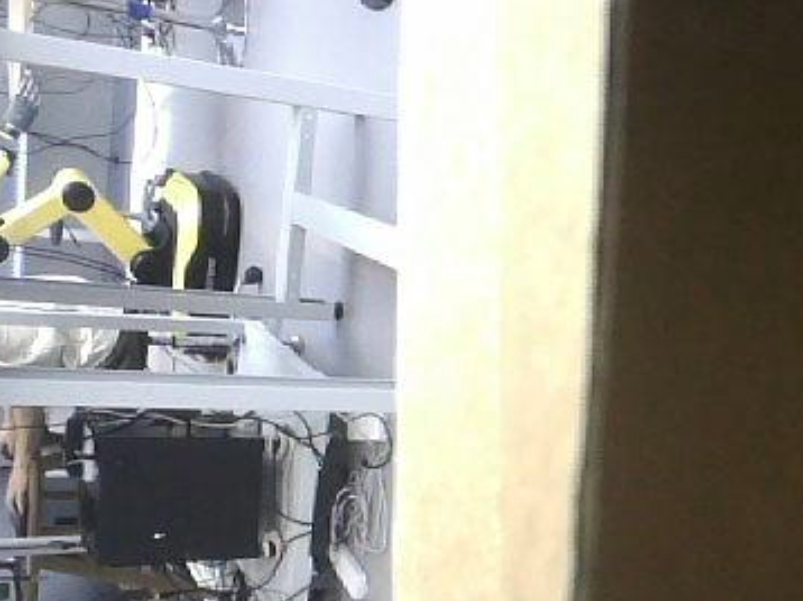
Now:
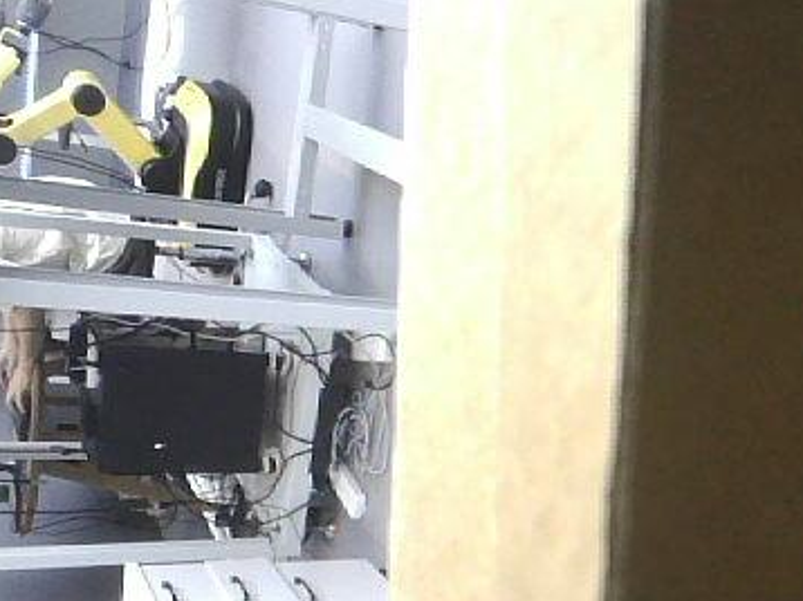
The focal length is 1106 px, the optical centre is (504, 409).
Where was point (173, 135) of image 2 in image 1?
[163, 227]
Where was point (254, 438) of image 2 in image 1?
[253, 523]
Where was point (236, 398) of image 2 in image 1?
[234, 483]
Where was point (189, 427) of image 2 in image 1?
[188, 515]
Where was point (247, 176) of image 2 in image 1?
[238, 263]
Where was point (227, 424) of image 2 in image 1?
[226, 510]
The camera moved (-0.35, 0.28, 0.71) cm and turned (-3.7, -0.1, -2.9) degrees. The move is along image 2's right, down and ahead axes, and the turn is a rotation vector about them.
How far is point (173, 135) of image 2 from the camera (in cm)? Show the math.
Match in image 1: (163, 227)
Lens distortion: small
Without the rotation = (163, 227) rotated by (3.7, 0.1, 2.9) degrees = (172, 136)
Parallax in x = 172 − 173 = -1 px, too small to triangulate
Depth ≈ 328.1 cm
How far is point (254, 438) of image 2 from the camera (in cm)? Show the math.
Match in image 1: (253, 523)
Lens distortion: small
Without the rotation = (253, 523) rotated by (3.7, 0.1, 2.9) degrees = (252, 438)
Parallax in x = 252 − 254 = -2 px, too small to triangulate
Depth ≈ 280.1 cm
